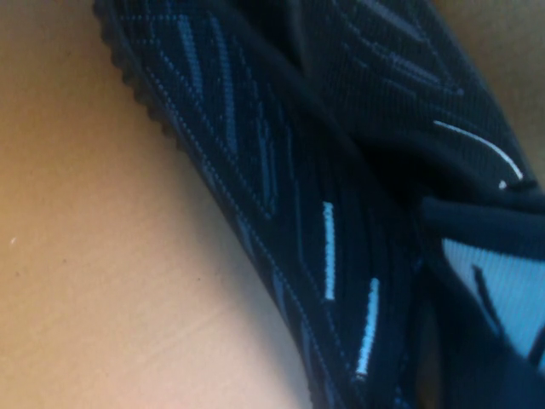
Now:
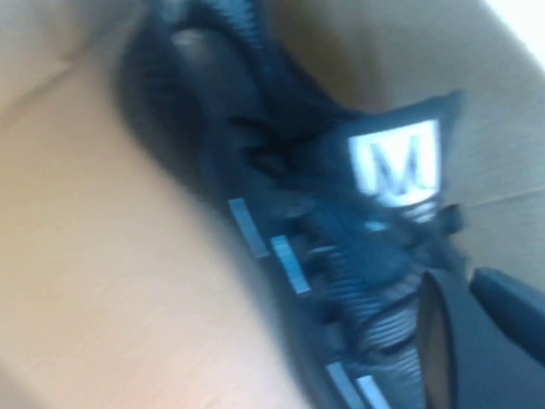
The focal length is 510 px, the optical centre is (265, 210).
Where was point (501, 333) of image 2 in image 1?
on the gripper
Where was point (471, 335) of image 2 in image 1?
on the gripper
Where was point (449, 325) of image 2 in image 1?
on the gripper
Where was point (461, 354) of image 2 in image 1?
on the gripper
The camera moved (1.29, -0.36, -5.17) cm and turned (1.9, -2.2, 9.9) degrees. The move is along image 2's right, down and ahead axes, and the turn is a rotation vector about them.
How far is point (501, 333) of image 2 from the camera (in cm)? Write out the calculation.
Same point in image 1: it moves with the camera, so can't triangulate
Estimated depth ≈ 8.8 cm
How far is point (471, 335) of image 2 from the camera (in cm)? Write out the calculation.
Same point in image 1: it moves with the camera, so can't triangulate
Estimated depth ≈ 8.5 cm
